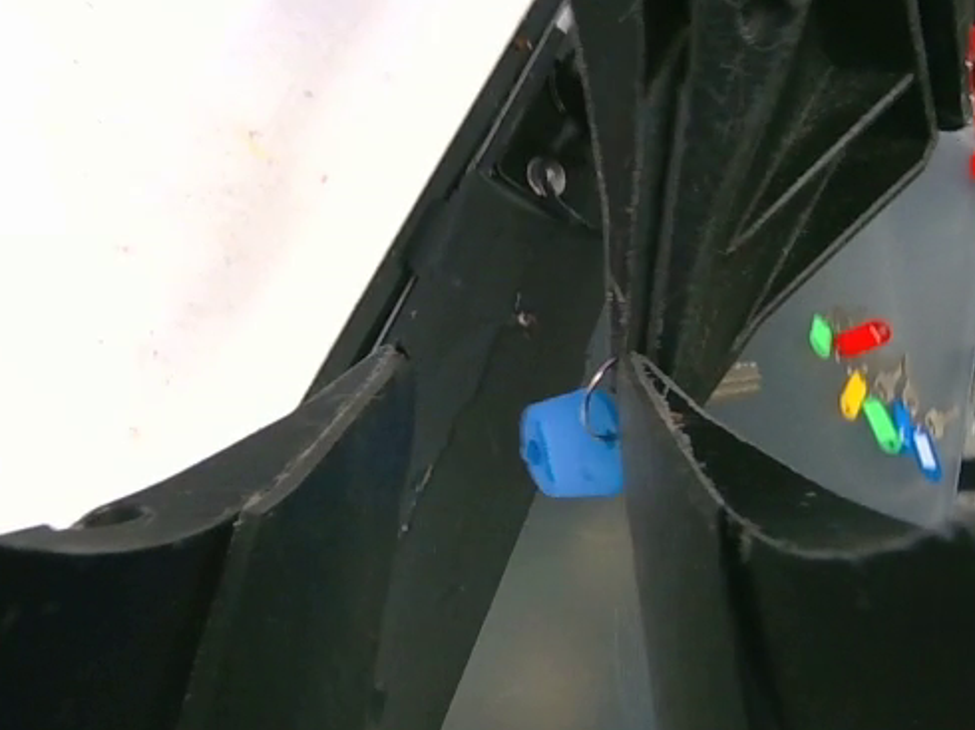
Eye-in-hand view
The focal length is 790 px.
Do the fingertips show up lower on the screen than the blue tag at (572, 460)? no
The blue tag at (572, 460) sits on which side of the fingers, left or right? right
